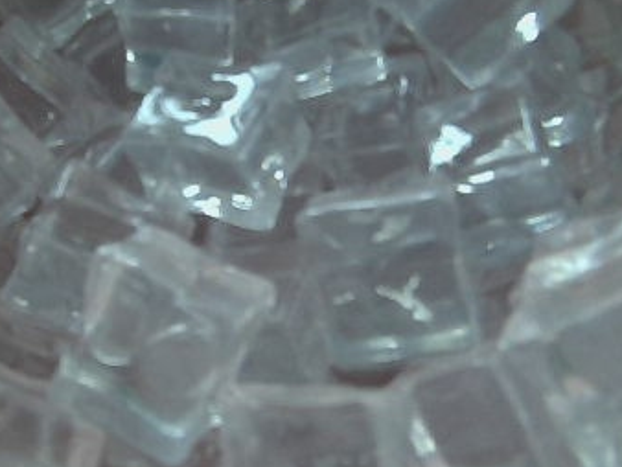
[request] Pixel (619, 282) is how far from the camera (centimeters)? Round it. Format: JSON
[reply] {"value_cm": 12}
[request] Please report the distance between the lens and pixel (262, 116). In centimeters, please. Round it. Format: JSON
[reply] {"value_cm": 17}
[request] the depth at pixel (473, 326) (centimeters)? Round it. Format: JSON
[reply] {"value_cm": 14}
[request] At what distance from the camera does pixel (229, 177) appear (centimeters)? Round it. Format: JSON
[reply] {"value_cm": 16}
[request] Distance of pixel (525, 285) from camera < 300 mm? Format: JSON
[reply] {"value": true}
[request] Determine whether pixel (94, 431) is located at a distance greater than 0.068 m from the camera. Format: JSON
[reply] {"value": true}
